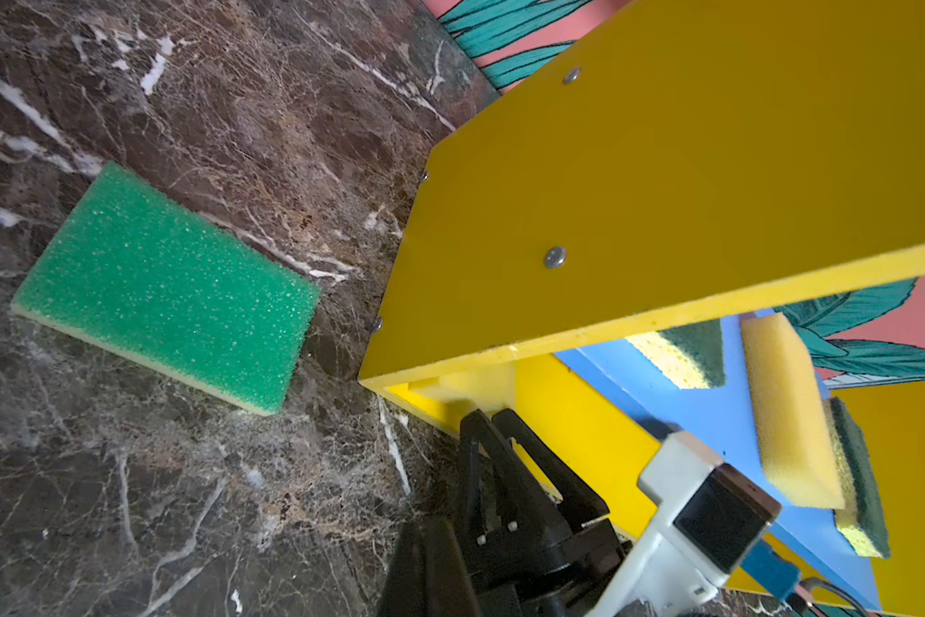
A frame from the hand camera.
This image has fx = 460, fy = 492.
Between the blue board and the yellow sponge @ (x=798, y=456), which is at greater depth? Reply in plain English.
Between the yellow sponge @ (x=798, y=456) and the blue board, the one that lies farther from the camera is the yellow sponge.
What is the direct line distance between the yellow sponge @ (x=798, y=456) and the blue board @ (x=611, y=365)? Reply in plain English.
The yellow sponge @ (x=798, y=456) and the blue board @ (x=611, y=365) sit about 186 millimetres from each other.
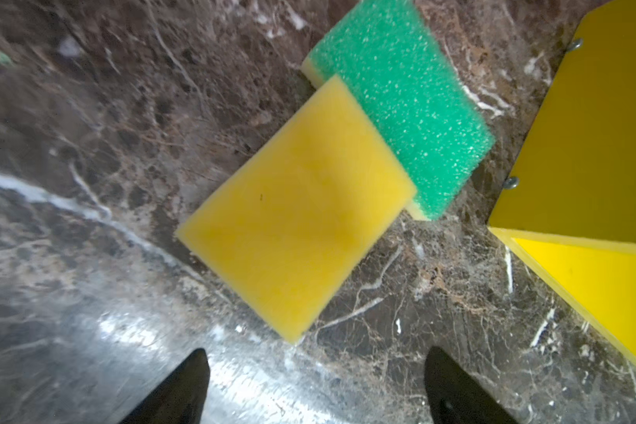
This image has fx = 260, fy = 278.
Between the yellow sponge @ (x=287, y=226) and the bright green sponge @ (x=380, y=48), which is at greater depth? Reply in plain English.
Between the bright green sponge @ (x=380, y=48) and the yellow sponge @ (x=287, y=226), the one that lies farther from the camera is the bright green sponge.
What is the direct line distance between the yellow sponge @ (x=287, y=226) and the bright green sponge @ (x=380, y=48)? Reply in plain English.
The yellow sponge @ (x=287, y=226) and the bright green sponge @ (x=380, y=48) sit about 103 millimetres from each other.
